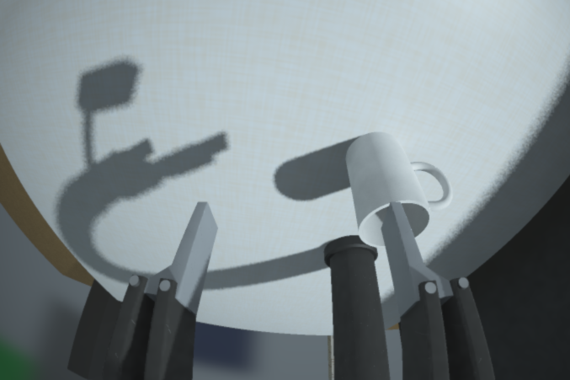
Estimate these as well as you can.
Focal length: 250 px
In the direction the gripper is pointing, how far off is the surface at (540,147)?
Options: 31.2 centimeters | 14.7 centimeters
14.7 centimeters
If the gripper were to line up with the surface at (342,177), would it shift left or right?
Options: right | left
right
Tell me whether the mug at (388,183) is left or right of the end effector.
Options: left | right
right
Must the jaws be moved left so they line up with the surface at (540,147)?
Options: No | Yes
No
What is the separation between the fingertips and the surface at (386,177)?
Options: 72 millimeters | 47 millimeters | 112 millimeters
112 millimeters
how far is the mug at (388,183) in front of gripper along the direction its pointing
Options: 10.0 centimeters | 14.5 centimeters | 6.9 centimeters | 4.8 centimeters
6.9 centimeters
